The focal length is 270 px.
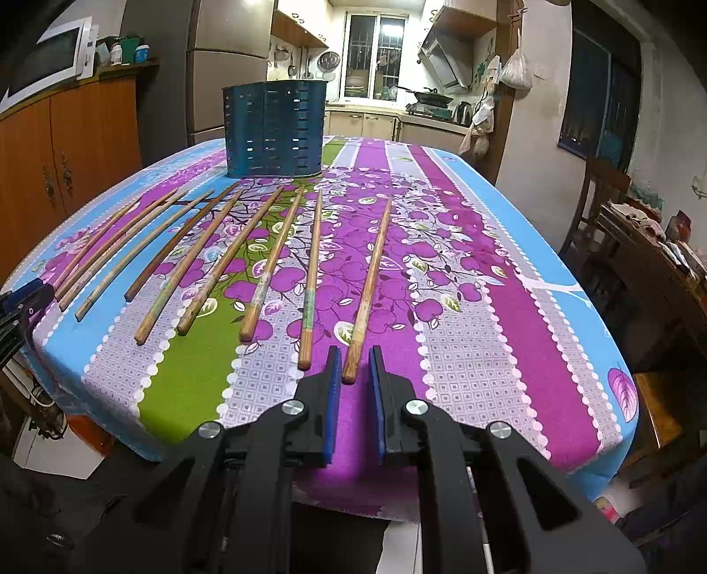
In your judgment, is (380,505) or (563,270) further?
(563,270)

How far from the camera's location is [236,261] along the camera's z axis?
19.1 cm

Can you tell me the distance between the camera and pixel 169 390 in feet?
0.35

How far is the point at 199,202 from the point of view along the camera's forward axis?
27.9cm

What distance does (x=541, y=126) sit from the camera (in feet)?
3.48

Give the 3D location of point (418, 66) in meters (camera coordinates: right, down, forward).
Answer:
(0.789, -2.830, 2.452)

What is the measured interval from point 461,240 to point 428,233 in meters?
0.03

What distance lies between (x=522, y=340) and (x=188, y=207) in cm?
34.4

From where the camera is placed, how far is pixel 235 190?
309 millimetres

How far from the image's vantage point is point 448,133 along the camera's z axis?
4.736 feet

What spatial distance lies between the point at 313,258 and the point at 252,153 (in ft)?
0.79

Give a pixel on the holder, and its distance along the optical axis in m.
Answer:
(275, 131), 0.303 m

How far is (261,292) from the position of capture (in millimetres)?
160

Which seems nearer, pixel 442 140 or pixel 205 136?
pixel 205 136

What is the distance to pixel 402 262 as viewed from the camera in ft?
0.68

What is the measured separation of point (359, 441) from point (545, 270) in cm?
24.0

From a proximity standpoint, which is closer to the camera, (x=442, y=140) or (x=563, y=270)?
(x=563, y=270)

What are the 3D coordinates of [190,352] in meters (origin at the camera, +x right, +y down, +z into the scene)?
(-0.090, 0.033, 0.126)
